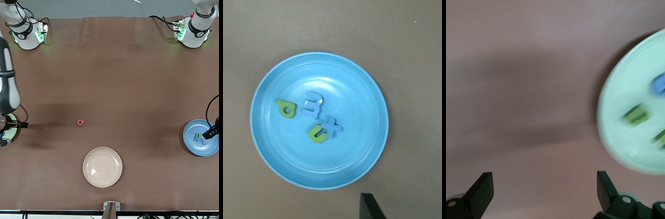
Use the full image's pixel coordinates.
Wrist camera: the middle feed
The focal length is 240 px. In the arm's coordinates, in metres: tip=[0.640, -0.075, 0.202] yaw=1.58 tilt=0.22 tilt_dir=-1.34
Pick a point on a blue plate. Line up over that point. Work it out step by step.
Blue plate: pixel (370, 151)
Going straight down, the gripper lands at: (325, 139)
Offset right in the image: about 0.065 m
Offset up in the image: about -0.013 m
Image right, in the arm's axes = (cos(yaw), sin(yaw)) = (cos(1.58), sin(1.58)) = (-0.009, 1.000)
Image up, in the arm's axes = (-sin(yaw), cos(yaw)) = (-1.000, -0.009)
Move = offset right * image right + offset up * image up = 0.065 * (-0.009, 1.000) + (-0.013) * (-1.000, -0.009) = (0.012, 0.065) m
Goal = tip + move = (0.640, -0.075) + (0.012, 0.065) = (0.652, -0.010) m
Distance to move = sqrt(0.012^2 + 0.065^2) = 0.066 m
Lined up already (within 0.02 m)? 0.066 >= 0.02, so no
